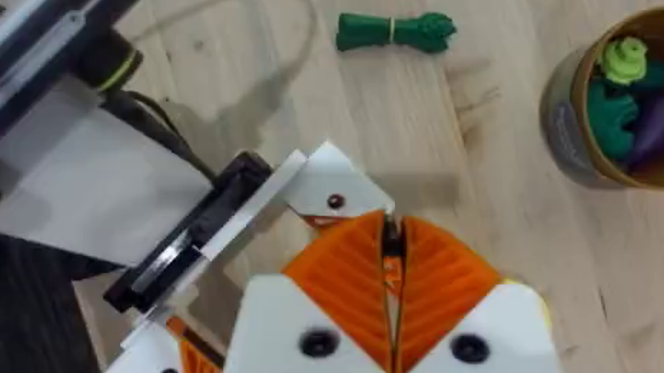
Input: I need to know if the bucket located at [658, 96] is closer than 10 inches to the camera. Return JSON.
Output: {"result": false}
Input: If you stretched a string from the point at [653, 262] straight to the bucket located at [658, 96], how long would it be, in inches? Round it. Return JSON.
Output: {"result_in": 6}
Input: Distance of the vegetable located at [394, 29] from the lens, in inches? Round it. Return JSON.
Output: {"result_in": 17}
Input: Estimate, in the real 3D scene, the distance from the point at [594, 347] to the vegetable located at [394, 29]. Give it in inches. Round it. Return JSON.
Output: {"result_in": 14}
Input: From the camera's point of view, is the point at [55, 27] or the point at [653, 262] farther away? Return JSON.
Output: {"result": "point at [653, 262]"}
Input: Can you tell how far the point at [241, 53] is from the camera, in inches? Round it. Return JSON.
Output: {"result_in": 18}
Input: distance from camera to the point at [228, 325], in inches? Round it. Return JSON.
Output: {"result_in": 18}
